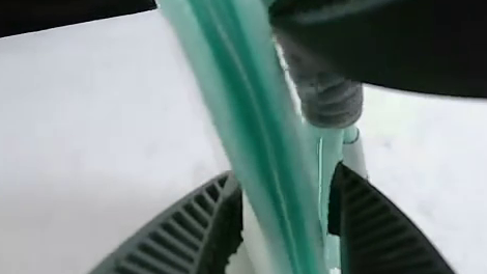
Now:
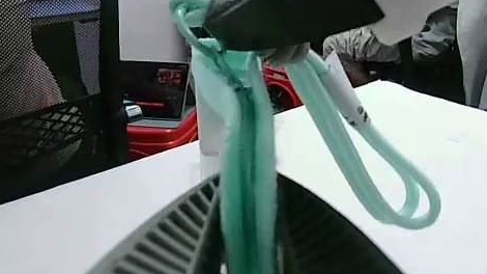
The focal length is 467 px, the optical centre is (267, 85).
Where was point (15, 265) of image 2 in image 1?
[83, 93]
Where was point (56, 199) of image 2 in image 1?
[125, 32]
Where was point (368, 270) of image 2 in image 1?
on the gripper
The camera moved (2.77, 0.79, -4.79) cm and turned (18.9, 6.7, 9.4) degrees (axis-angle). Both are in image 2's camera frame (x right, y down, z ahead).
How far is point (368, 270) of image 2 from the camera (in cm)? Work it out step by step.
Match in image 1: it moves with the camera, so can't triangulate
Depth by eye ≈ 9.3 cm
